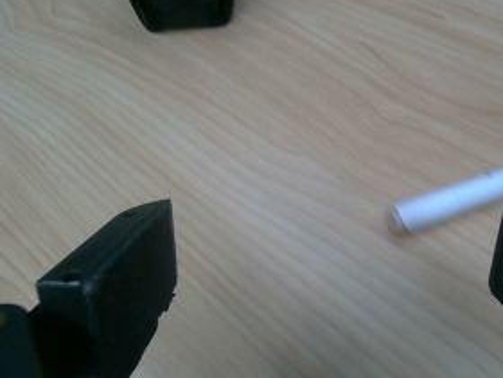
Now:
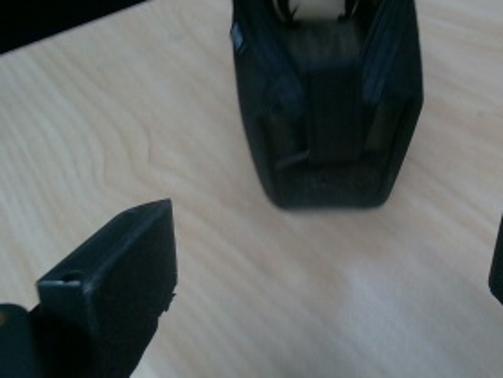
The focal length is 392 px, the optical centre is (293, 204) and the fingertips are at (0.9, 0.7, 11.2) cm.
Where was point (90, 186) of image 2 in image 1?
[5, 30]
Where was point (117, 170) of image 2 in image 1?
[26, 19]
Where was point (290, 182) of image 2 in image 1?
[157, 11]
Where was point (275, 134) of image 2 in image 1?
out of view
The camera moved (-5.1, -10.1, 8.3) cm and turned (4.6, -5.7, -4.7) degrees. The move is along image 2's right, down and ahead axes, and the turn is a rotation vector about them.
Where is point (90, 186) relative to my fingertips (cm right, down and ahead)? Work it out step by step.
Match in image 1: (5, 30)
Lens distortion: small
Without the rotation = (5, 30) rotated by (-4.6, 5.7, 4.7) degrees = (81, 57)
Parallax in y = 57 - 186 = -129 px
Pixels from centre = 57 - 204 = -147 px
Depth = (focal length · move down - pixels from centre · move ahead) / parallax = (392 · (-10.1) - (-147) · 8.3) / (-129) = (-3959.2 - (-1220.1)) / (-129) = -2739.1 / (-129) = 21.2 cm
Right of the camera = (x - centre x) · depth / focal length = (90 - 293) · 21.2 / 392 = -11.0 cm
Down from the camera = (y - centre y) · depth / focal length = (186 - 204) · 21.2 / 392 = -1.0 cm
Offset = (right, down, depth) - fingertips = (-11.0, -1.0, 21.2) - (0.9, 0.7, 11.2) = (-11.9, -1.7, 10.0) cm
If I closed now, would that point be between the fingertips? no
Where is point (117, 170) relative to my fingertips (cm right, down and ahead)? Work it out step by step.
Match in image 1: (26, 19)
Lens distortion: small
Without the rotation = (26, 19) rotated by (-4.6, 5.7, 4.7) degrees = (100, 48)
Parallax in y = 48 - 170 = -122 px
Pixels from centre = 48 - 204 = -156 px
Depth = (focal length · move down - pixels from centre · move ahead) / parallax = (392 · (-10.1) - (-156) · 8.3) / (-122) = (-3959.2 - (-1294.8)) / (-122) = -2664.4 / (-122) = 21.8 cm
Right of the camera = (x - centre x) · depth / focal length = (117 - 293) · 21.8 / 392 = -9.8 cm
Down from the camera = (y - centre y) · depth / focal length = (170 - 204) · 21.8 / 392 = -1.9 cm
Offset = (right, down, depth) - fingertips = (-9.8, -1.9, 21.8) - (0.9, 0.7, 11.2) = (-10.7, -2.6, 10.6) cm
If I closed now, would that point be between the fingertips? no
